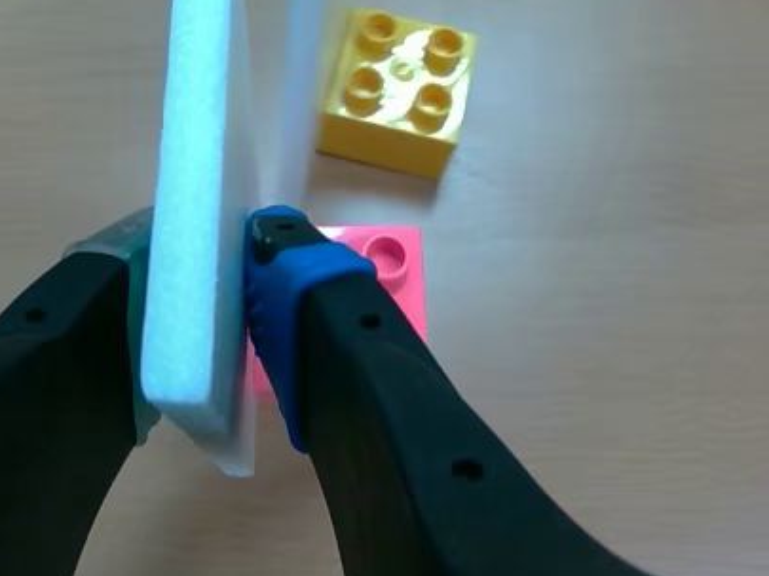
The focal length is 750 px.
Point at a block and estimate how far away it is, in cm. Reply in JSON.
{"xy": [401, 76], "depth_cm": 18.2}
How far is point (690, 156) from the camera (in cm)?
20.0
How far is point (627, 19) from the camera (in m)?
0.217
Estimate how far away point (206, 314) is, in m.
0.086
